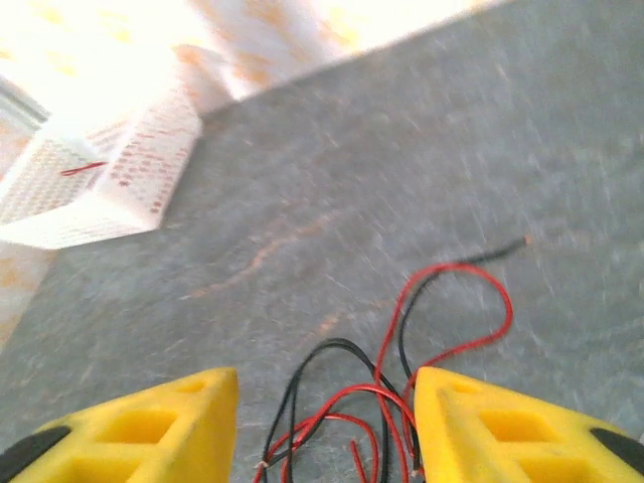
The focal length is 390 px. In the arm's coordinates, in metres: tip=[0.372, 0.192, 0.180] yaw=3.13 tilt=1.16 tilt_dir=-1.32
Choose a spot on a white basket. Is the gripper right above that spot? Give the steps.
White basket: pixel (128, 186)
Where the gripper would land: (486, 460)
Gap right in the picture ≈ -0.312 m
Gap up in the picture ≈ 0.284 m
Picture right, in the arm's axes = (cos(yaw), sin(yaw)) = (cos(3.13), sin(3.13)) = (-1.000, 0.012)
Picture up, in the arm's axes = (-sin(yaw), cos(yaw)) = (-0.012, -1.000)
Move = gap right · picture right + gap up · picture up = -0.312 · (-1.000, 0.012) + 0.284 · (-0.012, -1.000) = (0.309, -0.288) m
Target = tip + move = (0.372, 0.192) + (0.309, -0.288) = (0.681, -0.096) m
Length of the move = √(0.309² + (-0.288)²) = 0.422 m
Lined up (within 0.02 m)? 0.422 ≥ 0.02, so no
